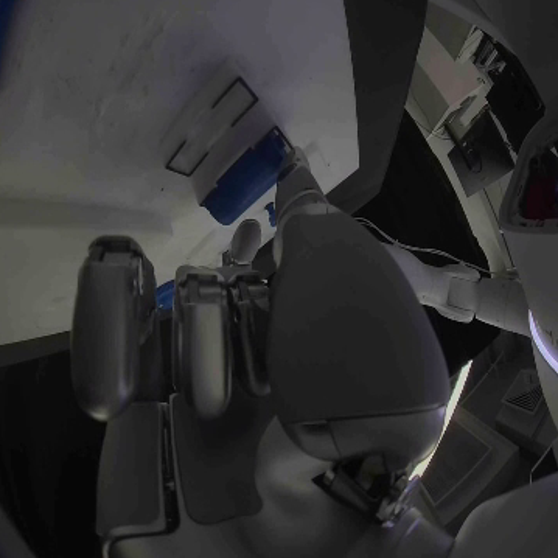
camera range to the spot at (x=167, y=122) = 8.4cm
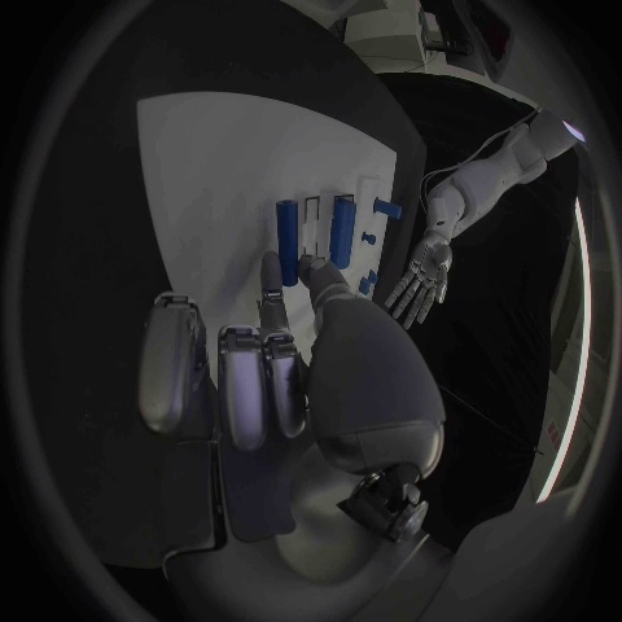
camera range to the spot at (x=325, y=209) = 16.9cm
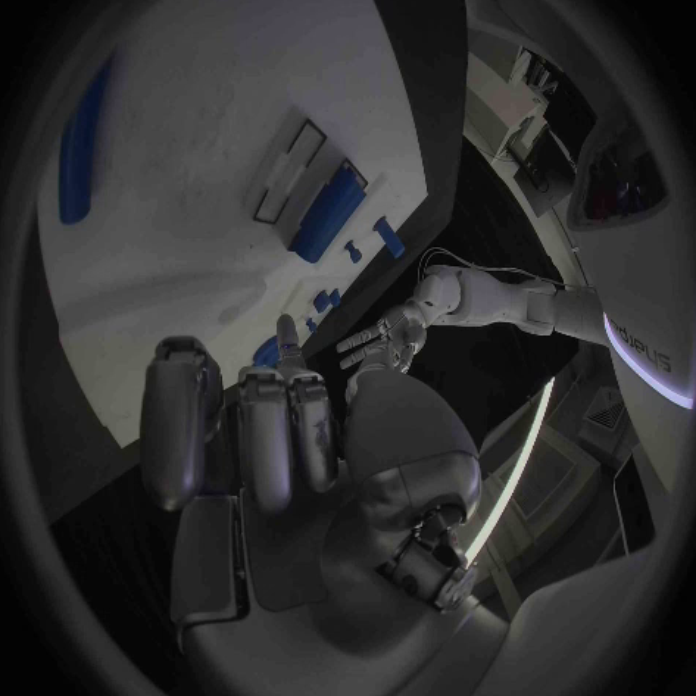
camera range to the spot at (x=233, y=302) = 13.9cm
